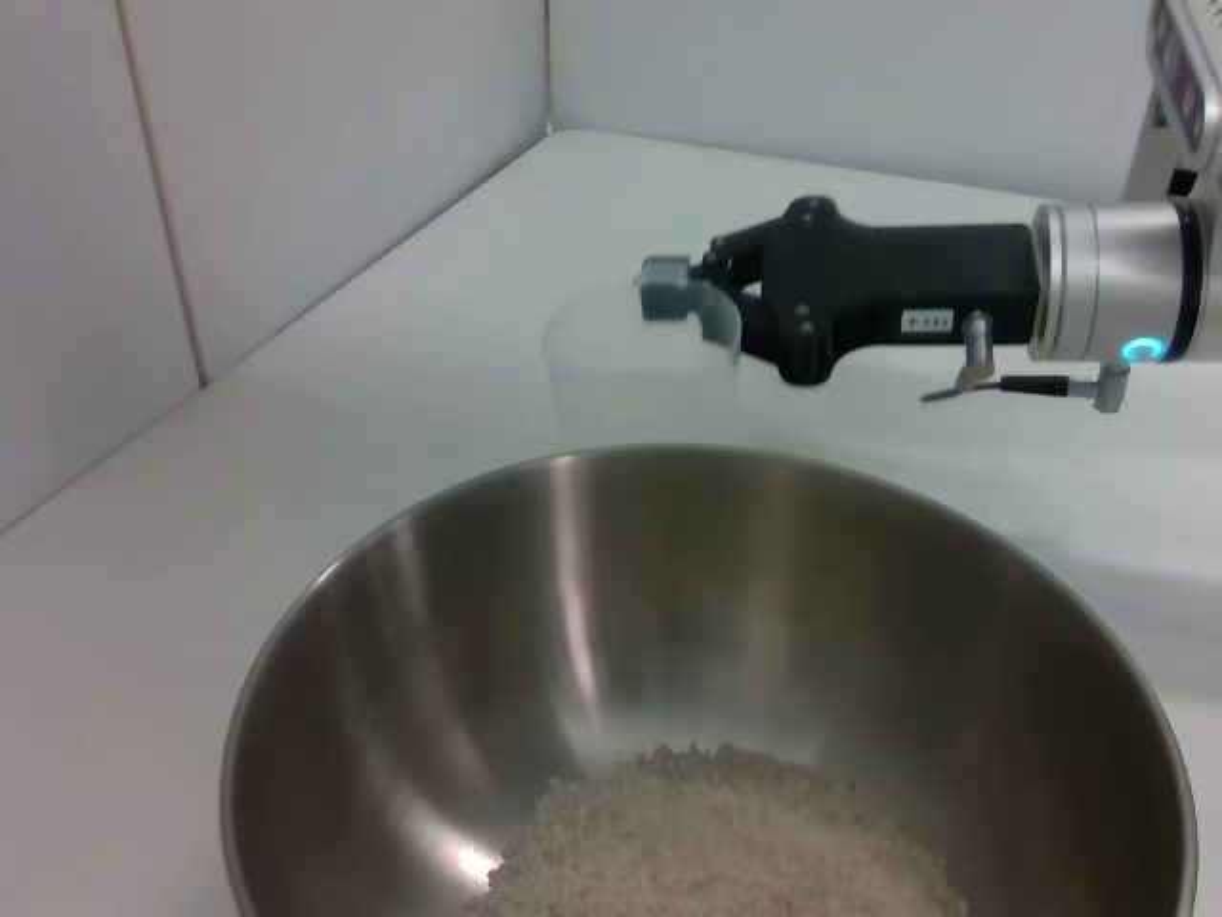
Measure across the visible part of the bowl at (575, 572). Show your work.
Real size: about 21.9 cm
Edges: (247, 681), (1142, 681)
Apparent size = 1142 - 247 = 895 px
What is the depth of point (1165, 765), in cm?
26.9
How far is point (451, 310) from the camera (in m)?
0.62
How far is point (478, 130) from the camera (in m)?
0.74
